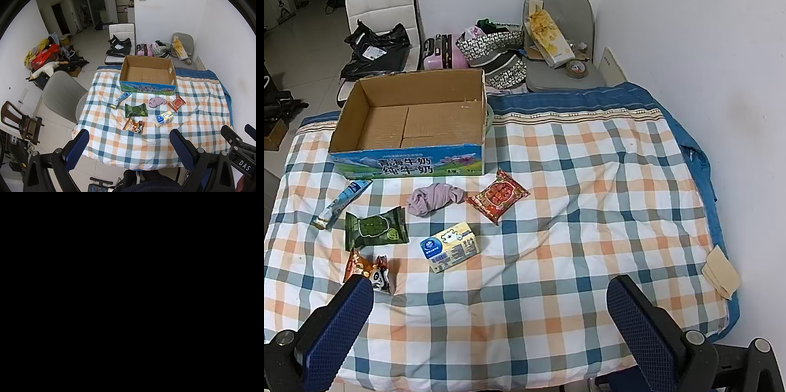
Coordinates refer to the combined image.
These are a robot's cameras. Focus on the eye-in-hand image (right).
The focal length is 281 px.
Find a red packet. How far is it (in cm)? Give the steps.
Location: (498, 196)
Edge pixels: (480, 212), (514, 180)
Size in pixels = √((514 − 480)² + (212 − 180)²) = 47 px
Actual size ≈ 10.3 cm
Distance from the camera = focal length × actual size / size in pixels = 281 × 10.3 / 47 = 61.6 cm
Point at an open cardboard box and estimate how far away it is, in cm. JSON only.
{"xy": [410, 123], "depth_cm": 71.7}
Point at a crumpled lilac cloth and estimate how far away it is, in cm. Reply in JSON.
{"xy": [433, 196], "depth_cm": 59.8}
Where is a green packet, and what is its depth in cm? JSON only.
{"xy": [377, 228], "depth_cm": 56.4}
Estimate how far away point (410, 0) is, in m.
1.20
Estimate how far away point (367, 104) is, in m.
0.72
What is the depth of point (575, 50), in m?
1.37
